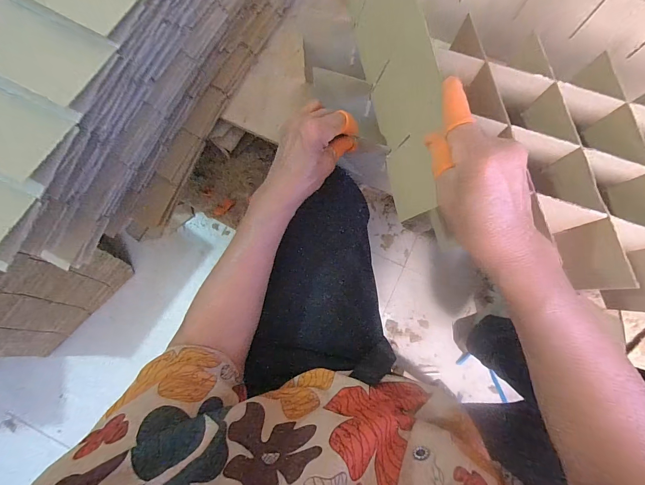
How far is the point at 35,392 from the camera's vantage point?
0.788 meters

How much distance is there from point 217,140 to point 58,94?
21.2 cm

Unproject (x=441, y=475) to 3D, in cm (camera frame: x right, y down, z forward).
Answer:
(8.8, 17.1, 22.9)

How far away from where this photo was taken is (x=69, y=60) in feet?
1.448

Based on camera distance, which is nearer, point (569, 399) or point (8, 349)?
point (569, 399)

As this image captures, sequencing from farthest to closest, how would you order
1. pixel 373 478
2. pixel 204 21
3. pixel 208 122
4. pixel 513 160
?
pixel 208 122, pixel 204 21, pixel 373 478, pixel 513 160

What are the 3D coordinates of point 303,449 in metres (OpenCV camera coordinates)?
(-0.014, 0.150, 0.226)

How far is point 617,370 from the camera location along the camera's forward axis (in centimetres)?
22.3

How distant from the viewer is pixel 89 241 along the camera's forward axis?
41.4 cm

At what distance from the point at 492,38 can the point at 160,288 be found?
100.4 centimetres

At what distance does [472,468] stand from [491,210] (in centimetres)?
19.0

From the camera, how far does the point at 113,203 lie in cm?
42.0

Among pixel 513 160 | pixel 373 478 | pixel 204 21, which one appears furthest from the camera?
pixel 204 21

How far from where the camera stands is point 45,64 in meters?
0.408

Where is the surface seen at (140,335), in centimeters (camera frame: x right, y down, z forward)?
(-55.6, 28.5, 95.1)

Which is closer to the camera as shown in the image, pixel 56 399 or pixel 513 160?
pixel 513 160

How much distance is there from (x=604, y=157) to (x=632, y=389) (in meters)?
0.253

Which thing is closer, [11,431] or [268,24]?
[268,24]

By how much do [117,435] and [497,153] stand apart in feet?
1.026

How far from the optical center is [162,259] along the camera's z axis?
923 mm

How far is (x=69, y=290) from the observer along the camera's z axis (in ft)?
2.372

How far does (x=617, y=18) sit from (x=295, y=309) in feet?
1.810

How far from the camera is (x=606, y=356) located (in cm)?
22.4
